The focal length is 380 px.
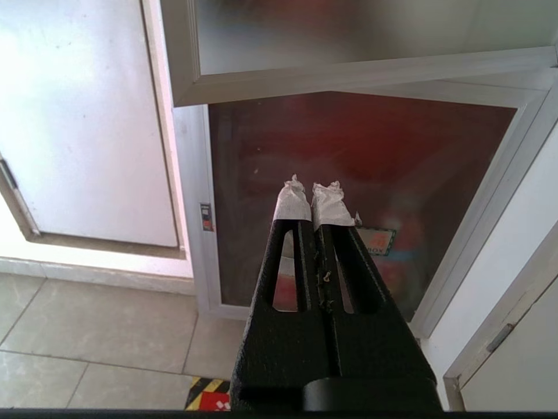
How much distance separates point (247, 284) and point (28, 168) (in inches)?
29.72

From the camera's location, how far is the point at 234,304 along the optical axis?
112.4 centimetres

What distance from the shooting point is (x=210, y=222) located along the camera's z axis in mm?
917

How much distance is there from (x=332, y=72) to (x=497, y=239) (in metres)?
0.585

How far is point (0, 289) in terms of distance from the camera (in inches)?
54.22

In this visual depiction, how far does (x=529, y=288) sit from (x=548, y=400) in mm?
198

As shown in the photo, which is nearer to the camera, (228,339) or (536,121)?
(536,121)

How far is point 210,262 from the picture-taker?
1.010 m

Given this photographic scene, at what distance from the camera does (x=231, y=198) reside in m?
0.866

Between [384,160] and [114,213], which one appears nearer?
[384,160]

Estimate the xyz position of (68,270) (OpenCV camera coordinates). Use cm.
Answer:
(-77.5, 22.6, 139.5)

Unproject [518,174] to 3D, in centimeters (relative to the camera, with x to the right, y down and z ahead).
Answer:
(47.1, -6.9, 74.3)

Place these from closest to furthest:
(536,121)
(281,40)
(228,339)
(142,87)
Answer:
(281,40), (536,121), (142,87), (228,339)

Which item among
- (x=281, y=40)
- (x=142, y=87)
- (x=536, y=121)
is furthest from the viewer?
(x=142, y=87)

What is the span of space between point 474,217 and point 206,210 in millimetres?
601

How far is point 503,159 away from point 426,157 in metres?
0.142

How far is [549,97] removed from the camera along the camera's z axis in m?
0.640

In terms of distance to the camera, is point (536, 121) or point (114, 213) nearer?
point (536, 121)

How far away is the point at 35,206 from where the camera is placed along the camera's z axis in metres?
1.252

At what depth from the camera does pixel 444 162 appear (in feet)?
2.461

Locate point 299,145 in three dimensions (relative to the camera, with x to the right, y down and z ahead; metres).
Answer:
(0.042, -0.126, 0.760)

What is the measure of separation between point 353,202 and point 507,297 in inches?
14.53

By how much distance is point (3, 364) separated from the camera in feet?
3.867
